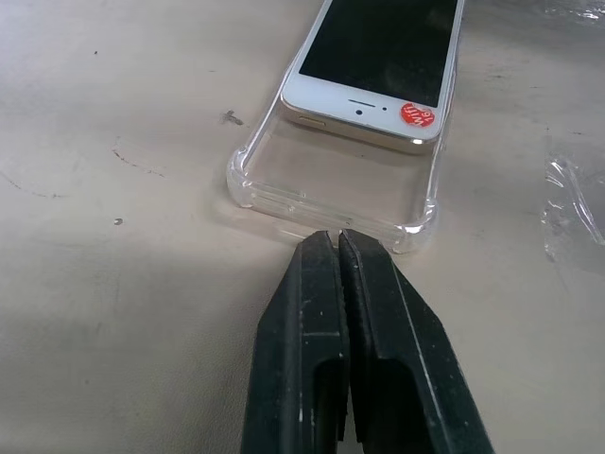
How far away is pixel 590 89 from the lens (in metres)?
0.148

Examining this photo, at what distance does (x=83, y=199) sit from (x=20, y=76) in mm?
65

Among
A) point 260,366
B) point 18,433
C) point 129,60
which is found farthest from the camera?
point 129,60

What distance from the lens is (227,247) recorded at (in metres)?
0.105

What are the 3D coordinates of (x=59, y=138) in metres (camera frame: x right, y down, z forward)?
(-0.080, -0.030, 0.122)

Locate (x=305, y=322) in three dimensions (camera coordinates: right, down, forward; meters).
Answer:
(0.001, 0.015, 0.061)

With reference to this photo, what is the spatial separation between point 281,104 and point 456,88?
68mm

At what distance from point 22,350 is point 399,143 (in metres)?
0.116

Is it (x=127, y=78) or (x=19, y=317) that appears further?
(x=127, y=78)

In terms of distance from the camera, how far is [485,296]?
3.96 inches

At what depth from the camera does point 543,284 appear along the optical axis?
10.3 cm

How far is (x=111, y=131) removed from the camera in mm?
124

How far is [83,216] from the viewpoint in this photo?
108 mm

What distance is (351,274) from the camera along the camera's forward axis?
0.071 meters

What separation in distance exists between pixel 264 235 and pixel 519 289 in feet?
0.238

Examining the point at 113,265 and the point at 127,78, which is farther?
the point at 127,78

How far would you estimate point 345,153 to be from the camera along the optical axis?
4.82 inches

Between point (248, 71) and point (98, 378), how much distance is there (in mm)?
111

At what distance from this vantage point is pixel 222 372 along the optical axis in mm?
87

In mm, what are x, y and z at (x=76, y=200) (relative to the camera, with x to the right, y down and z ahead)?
(-68, -9, 111)

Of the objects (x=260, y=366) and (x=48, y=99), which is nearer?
(x=260, y=366)

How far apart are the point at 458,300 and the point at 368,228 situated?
3.1 cm

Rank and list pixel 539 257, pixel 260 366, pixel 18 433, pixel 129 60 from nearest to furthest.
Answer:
pixel 260 366
pixel 18 433
pixel 539 257
pixel 129 60
